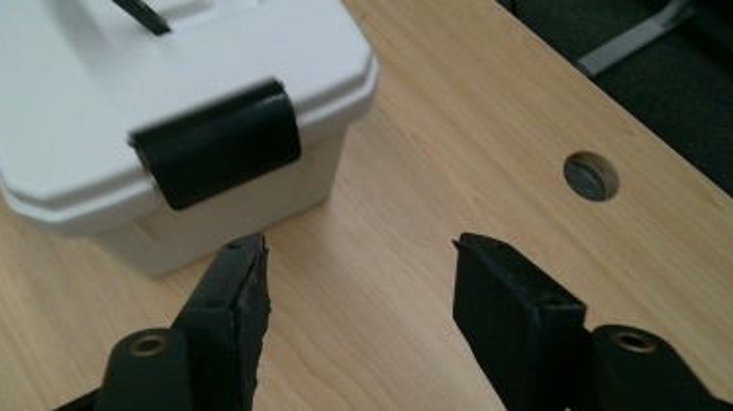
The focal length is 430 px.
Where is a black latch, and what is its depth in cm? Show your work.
Position in the image: (216, 141)
Opposite edges: (149, 174), (292, 113)
Span in pixels = sqrt((292 - 149)**2 + (174 - 113)**2) = 155 px
True span ~ 6.6 cm
Distance from the camera = focal length * true span / span in pixels = 430 * 6.6 / 155 = 18.3 cm
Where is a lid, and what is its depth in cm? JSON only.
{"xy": [59, 89], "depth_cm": 18.4}
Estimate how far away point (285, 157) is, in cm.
20.2
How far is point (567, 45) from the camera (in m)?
1.320
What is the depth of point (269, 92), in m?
0.188
